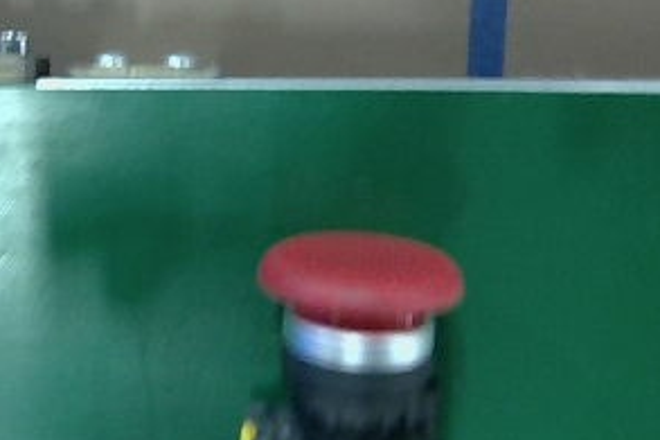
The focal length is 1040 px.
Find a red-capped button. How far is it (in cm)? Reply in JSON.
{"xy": [370, 283], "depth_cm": 21.3}
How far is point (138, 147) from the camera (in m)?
0.222
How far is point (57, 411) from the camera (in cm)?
22.8
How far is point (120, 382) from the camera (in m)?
0.227
